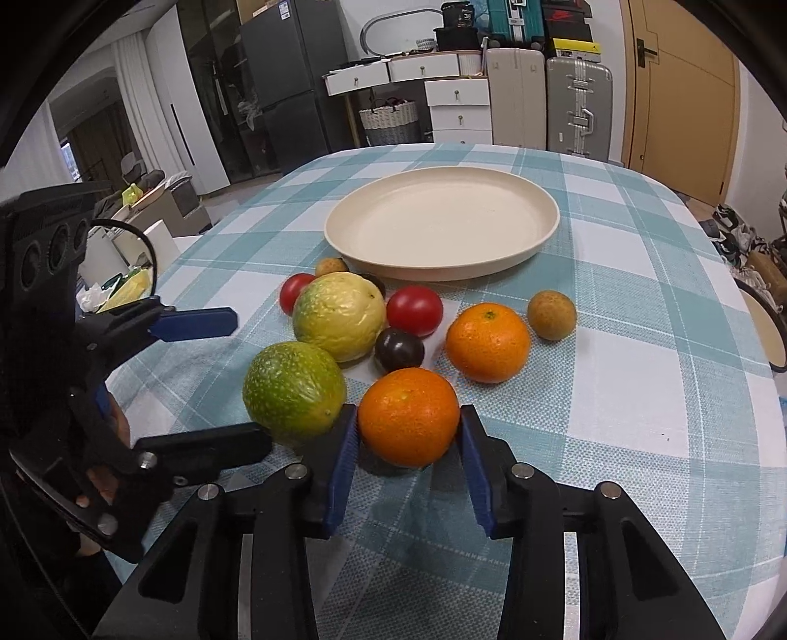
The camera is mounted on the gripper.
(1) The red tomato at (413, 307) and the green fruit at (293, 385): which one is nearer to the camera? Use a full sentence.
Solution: Between the red tomato at (413, 307) and the green fruit at (293, 385), the one more in the foreground is the green fruit.
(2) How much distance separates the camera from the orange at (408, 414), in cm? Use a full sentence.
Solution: The distance from the camera to the orange at (408, 414) is 10.2 cm.
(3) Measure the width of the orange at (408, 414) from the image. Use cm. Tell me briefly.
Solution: The true width of the orange at (408, 414) is 3.6 cm.
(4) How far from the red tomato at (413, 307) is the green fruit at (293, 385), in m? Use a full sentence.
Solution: The segment joining the green fruit at (293, 385) and the red tomato at (413, 307) has a length of 0.076 m.
